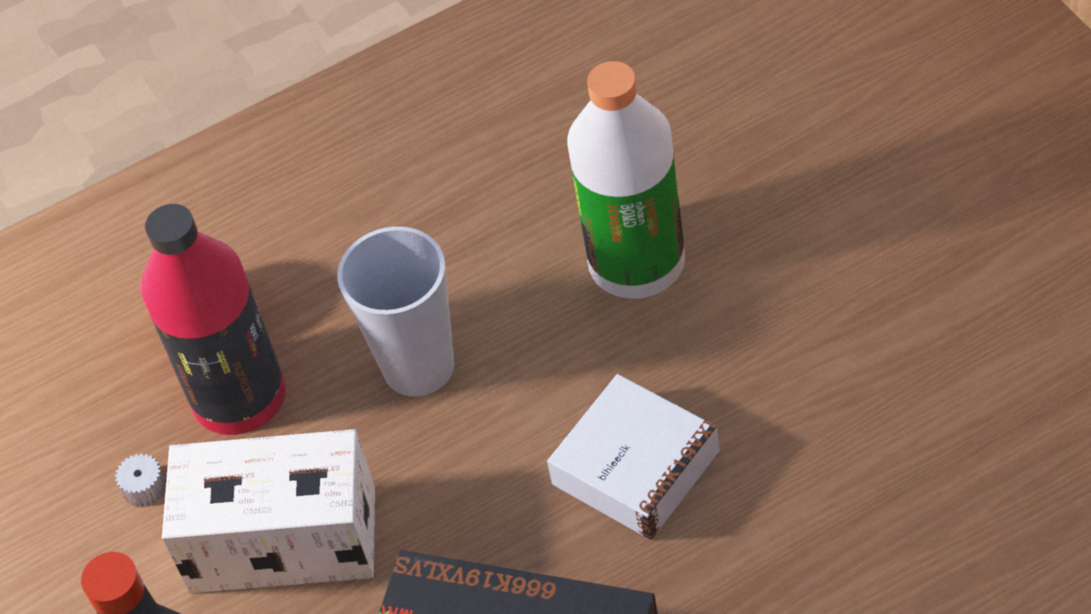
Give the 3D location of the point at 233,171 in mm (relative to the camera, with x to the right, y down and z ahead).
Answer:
(-228, -99, 1693)

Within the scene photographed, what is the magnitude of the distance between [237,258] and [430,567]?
0.235 meters

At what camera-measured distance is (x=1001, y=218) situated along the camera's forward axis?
1587mm

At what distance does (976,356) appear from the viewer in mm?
1524

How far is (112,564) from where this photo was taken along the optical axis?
4.052 feet

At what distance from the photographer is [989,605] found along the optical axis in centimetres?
141.6

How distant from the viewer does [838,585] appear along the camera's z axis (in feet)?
4.714

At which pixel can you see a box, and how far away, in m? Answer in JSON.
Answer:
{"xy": [270, 512], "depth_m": 1.432}

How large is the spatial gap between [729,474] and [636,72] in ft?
1.166

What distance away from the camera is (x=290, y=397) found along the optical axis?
5.147 feet

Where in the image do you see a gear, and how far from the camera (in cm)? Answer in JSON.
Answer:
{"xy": [141, 480], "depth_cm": 152.1}

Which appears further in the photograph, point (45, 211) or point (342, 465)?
point (45, 211)

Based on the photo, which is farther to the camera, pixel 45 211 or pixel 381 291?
pixel 45 211

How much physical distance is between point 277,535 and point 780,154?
0.466 metres

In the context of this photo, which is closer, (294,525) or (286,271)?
(294,525)

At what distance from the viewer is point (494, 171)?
1664mm

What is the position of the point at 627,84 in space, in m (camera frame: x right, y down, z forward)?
(0.052, -0.139, 1.447)

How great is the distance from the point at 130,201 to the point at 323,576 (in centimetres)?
36.5

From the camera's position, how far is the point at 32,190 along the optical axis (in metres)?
2.525
